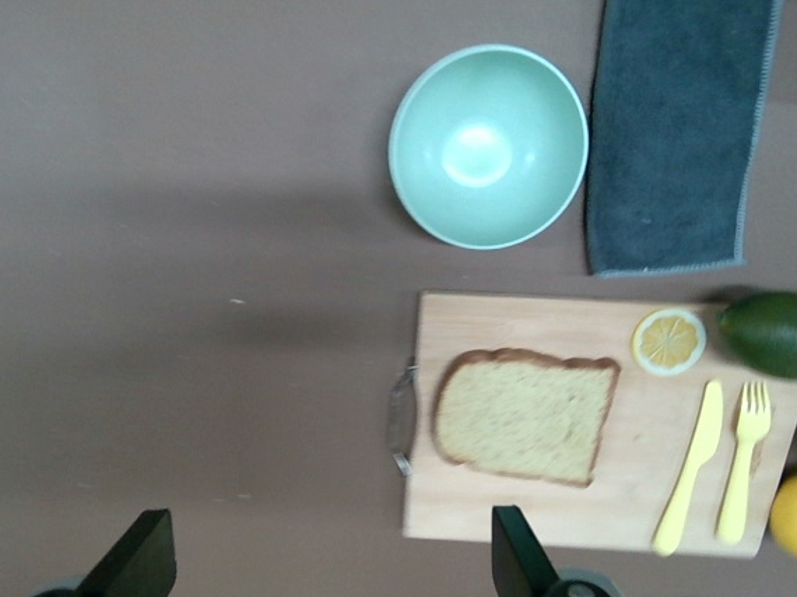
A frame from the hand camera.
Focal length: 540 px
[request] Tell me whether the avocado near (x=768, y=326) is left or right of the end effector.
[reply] right
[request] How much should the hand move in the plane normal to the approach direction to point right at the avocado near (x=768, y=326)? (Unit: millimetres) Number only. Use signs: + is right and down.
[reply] 299, -28
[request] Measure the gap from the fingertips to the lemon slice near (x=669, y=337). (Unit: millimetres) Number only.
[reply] 383
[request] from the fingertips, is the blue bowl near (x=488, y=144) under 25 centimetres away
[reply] no
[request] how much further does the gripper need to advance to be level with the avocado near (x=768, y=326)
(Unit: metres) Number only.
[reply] 0.223
